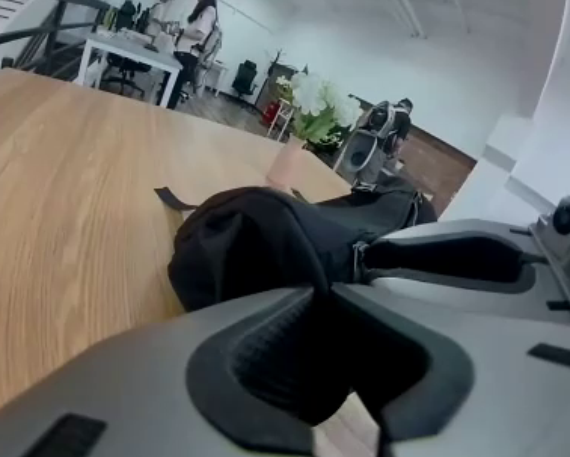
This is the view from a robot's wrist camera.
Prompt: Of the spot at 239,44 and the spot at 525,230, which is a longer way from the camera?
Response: The spot at 239,44 is further.

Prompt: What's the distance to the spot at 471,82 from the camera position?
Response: The camera is 1.92 m from the spot at 471,82.

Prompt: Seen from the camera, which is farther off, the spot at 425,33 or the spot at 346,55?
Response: The spot at 346,55 is the farther one.

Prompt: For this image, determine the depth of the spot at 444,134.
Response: 2.34 m from the camera.

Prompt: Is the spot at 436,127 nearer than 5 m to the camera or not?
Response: yes

